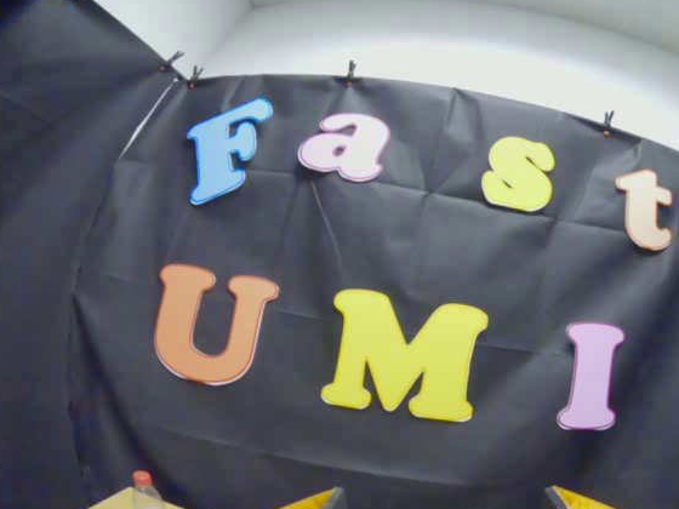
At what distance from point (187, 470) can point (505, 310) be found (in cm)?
89.8

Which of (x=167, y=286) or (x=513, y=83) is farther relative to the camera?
(x=513, y=83)

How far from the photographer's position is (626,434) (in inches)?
25.97

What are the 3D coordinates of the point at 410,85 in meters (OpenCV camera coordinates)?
(0.162, -0.579, 1.044)

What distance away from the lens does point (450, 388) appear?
0.775m

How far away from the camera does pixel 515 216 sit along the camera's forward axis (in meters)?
0.888

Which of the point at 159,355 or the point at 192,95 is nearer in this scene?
the point at 159,355

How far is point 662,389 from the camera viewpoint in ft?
2.169

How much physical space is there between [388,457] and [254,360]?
0.390 meters

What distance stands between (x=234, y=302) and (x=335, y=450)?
1.473 ft

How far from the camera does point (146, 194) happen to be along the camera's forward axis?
3.356ft

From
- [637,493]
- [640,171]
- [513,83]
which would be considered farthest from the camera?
[513,83]

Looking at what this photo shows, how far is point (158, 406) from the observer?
0.827 metres

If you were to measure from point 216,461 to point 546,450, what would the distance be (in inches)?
30.91

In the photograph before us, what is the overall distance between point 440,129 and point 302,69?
0.535 metres

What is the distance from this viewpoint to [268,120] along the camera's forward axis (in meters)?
1.075

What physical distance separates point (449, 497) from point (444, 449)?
5.47 inches

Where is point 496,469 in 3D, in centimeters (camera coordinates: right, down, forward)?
(32.3, 54.5, 68.8)

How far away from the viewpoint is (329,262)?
0.911 metres

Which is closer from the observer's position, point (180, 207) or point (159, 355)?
point (159, 355)

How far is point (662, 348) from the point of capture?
2.296ft

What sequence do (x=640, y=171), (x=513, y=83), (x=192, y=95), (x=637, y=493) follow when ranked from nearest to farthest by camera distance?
(x=637, y=493), (x=640, y=171), (x=513, y=83), (x=192, y=95)

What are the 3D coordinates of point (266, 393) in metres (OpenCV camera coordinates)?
(-0.181, 0.341, 0.821)
